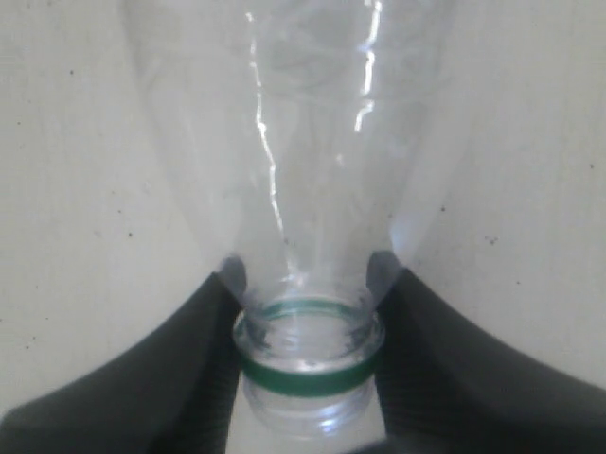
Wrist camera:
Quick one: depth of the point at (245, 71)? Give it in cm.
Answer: Close to 14.4 centimetres.
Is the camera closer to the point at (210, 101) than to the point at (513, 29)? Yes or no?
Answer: no
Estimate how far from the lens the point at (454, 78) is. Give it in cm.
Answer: The depth is 12.4 centimetres.
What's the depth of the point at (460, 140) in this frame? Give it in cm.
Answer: Estimated at 12.6 centimetres.
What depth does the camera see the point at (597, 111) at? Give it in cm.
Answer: Maybe 11.5 centimetres.
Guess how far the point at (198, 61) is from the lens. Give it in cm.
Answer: Close to 14.9 centimetres.
